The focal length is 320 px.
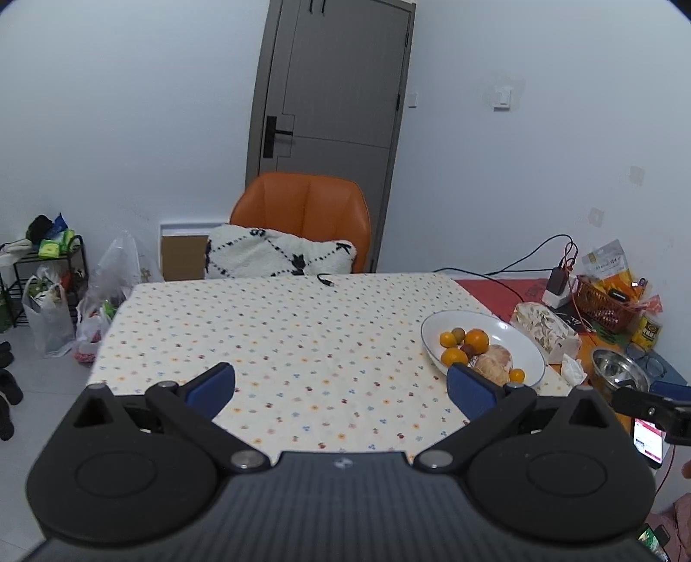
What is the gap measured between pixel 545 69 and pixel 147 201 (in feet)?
6.40

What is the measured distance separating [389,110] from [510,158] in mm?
944

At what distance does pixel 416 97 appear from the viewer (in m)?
1.57

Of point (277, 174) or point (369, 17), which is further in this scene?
point (369, 17)

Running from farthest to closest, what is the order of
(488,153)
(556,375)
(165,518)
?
(488,153) > (556,375) > (165,518)

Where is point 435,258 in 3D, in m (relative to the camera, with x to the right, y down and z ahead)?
(0.466, -0.152, 1.559)

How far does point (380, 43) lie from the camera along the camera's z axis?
148.0cm

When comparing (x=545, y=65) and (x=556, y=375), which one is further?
(x=545, y=65)

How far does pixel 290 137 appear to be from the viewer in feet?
5.24

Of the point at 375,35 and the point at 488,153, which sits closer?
the point at 488,153

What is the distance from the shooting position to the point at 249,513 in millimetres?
43

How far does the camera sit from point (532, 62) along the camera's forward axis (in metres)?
0.83

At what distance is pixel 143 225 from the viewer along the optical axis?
151.2 cm

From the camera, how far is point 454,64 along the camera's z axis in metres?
1.23

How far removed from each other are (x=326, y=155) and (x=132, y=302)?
1487 millimetres

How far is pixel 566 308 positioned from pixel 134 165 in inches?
76.94

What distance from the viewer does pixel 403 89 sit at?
65.46 inches

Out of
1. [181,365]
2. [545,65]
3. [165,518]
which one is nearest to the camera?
[165,518]

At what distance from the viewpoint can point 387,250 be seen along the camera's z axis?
2.00m

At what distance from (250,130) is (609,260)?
1.67m

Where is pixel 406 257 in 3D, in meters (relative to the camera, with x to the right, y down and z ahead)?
(0.366, -0.179, 1.808)

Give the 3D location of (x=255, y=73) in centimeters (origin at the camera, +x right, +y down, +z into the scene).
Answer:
(-46.2, -113.5, 137.5)

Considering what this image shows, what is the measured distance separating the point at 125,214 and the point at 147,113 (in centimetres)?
56.0
